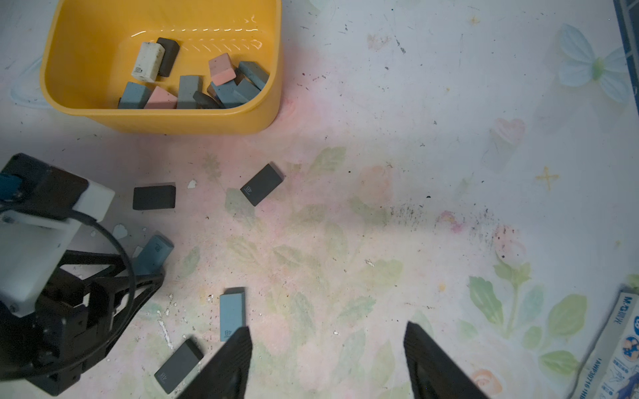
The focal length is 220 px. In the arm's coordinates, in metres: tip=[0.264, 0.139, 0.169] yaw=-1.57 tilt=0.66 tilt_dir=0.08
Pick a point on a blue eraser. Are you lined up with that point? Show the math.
Blue eraser: pixel (136, 94)
Where the gripper would land, going straight down: (331, 285)
Offset right in the picture ≈ -0.235 m
Offset up in the picture ≈ 0.205 m
Picture right, in the arm's axes = (cos(yaw), sin(yaw)) = (cos(-1.57), sin(-1.57)) = (0.001, -1.000)
Picture up, in the arm's axes = (-sin(yaw), cos(yaw)) = (1.000, 0.001)
Move = offset right · picture right + offset up · picture up = -0.235 · (0.001, -1.000) + 0.205 · (1.000, 0.001) = (0.205, 0.235) m
Goal = tip + move = (0.264, 0.139) + (0.205, 0.235) = (0.469, 0.374) m
Distance to move = √(0.205² + 0.235²) = 0.312 m
Lined up (within 0.02 m)? 0.312 ≥ 0.02, so no
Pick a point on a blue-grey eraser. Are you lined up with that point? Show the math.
Blue-grey eraser: pixel (231, 301)
Where the gripper would land, going straight down: (331, 285)
Offset right in the picture ≈ -0.108 m
Offset up in the picture ≈ -0.017 m
Picture right, in the arm's axes = (cos(yaw), sin(yaw)) = (cos(-1.57), sin(-1.57)) = (0.001, -1.000)
Picture up, in the arm's axes = (-sin(yaw), cos(yaw)) = (1.000, 0.001)
Move = offset right · picture right + offset up · picture up = -0.108 · (0.001, -1.000) + (-0.017) · (1.000, 0.001) = (-0.017, 0.108) m
Goal = tip + move = (0.264, 0.139) + (-0.017, 0.108) = (0.247, 0.247) m
Distance to move = √((-0.017)² + 0.108²) = 0.109 m
Lined up (within 0.02 m)? 0.109 ≥ 0.02, so no
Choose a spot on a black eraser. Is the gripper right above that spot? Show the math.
Black eraser: pixel (185, 358)
Where the gripper would land, going straight down: (331, 285)
Offset right in the picture ≈ -0.155 m
Offset up in the picture ≈ -0.072 m
Picture right, in the arm's axes = (cos(yaw), sin(yaw)) = (cos(-1.57), sin(-1.57)) = (0.001, -1.000)
Picture up, in the arm's axes = (-sin(yaw), cos(yaw)) = (1.000, 0.001)
Move = offset right · picture right + offset up · picture up = -0.155 · (0.001, -1.000) + (-0.072) · (1.000, 0.001) = (-0.072, 0.155) m
Goal = tip + move = (0.264, 0.139) + (-0.072, 0.155) = (0.192, 0.294) m
Distance to move = √((-0.072)² + 0.155²) = 0.171 m
Lined up (within 0.02 m)? 0.171 ≥ 0.02, so no
